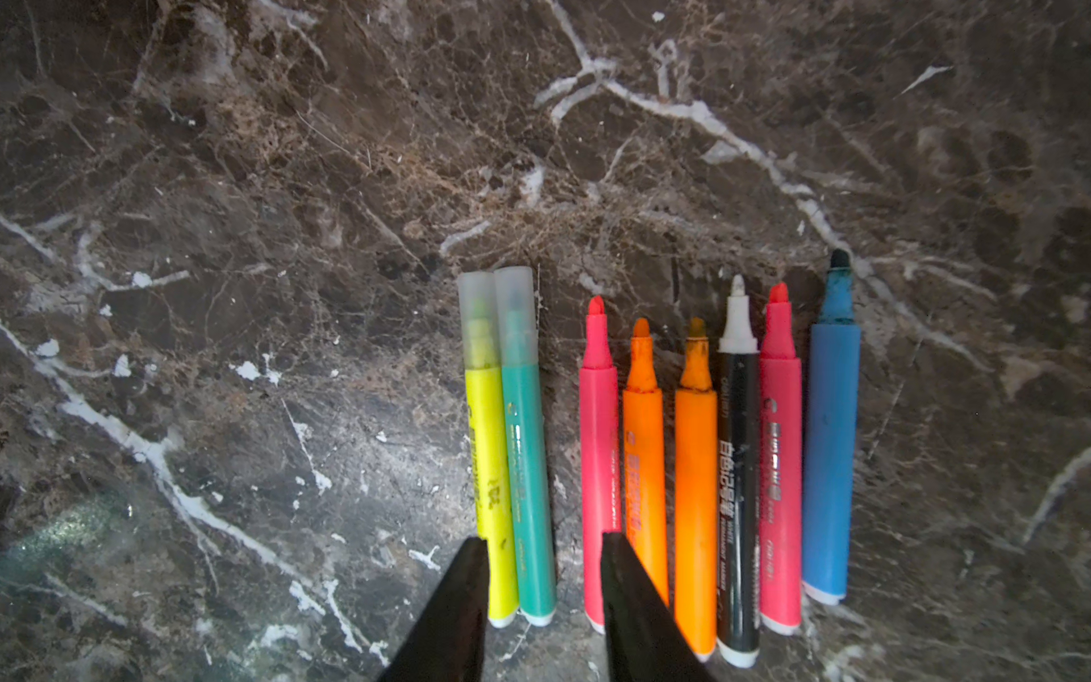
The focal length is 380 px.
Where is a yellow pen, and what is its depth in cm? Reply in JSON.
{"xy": [475, 282], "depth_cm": 14.9}
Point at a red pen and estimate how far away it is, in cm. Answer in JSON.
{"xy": [782, 377], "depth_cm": 13.9}
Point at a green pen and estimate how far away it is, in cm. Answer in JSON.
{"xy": [513, 280], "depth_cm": 14.6}
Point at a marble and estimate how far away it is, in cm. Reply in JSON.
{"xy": [267, 166], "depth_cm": 16.6}
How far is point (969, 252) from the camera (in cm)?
14.4
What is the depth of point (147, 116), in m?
0.17
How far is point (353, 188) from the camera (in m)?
0.16
